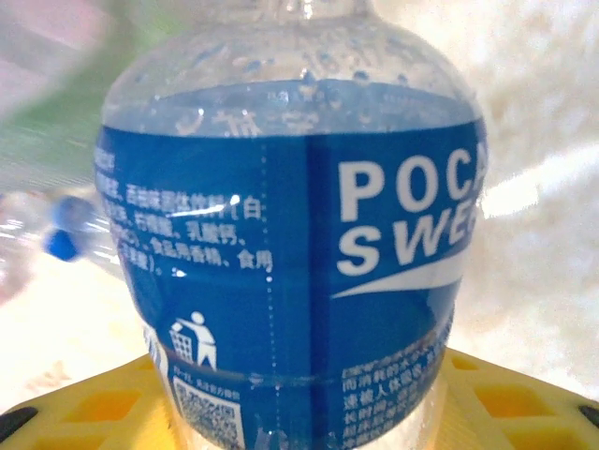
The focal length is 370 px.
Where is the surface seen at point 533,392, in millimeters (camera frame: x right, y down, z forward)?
(44, 31, 69)

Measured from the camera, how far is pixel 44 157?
188 mm

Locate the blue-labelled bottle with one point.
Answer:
[299,263]

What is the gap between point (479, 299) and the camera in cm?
22.8

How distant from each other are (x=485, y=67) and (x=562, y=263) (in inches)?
4.84

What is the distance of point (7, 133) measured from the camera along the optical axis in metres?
0.155

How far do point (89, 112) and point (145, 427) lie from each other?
0.550 ft

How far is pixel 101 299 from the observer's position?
0.354m

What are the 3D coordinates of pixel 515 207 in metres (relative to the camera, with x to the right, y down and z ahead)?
(0.128, -0.013, 0.216)

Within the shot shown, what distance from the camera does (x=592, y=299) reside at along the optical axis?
0.206m

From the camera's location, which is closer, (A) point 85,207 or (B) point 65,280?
(A) point 85,207

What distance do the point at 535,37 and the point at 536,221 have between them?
10.4 centimetres

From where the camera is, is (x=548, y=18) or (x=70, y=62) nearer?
(x=70, y=62)

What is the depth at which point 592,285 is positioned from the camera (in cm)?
20.5

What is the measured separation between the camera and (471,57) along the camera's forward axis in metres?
0.217

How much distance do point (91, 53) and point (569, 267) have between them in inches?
10.48

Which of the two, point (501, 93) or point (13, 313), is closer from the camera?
point (501, 93)

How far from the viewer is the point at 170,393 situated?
0.070 m
